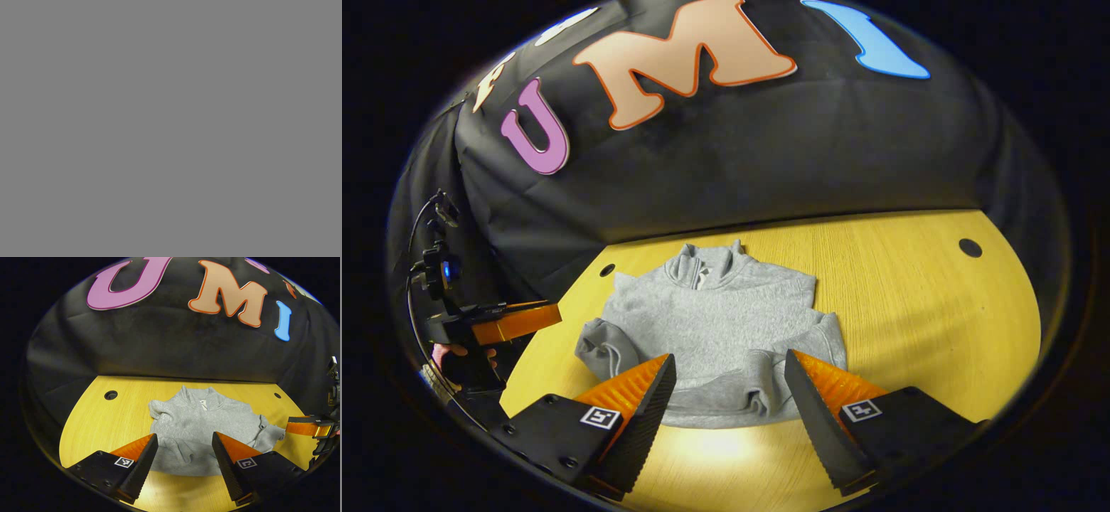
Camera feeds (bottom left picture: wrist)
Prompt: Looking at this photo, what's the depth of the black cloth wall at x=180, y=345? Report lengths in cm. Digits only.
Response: 35.7

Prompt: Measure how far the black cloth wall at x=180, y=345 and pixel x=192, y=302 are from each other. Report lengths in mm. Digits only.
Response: 169

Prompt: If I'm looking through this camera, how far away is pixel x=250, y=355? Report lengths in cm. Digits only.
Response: 36.6

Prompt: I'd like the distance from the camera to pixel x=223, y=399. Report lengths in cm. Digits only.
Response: 33.8

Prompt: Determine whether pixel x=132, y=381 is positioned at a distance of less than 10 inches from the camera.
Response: No.

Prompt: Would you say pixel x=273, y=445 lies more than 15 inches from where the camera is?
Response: No.

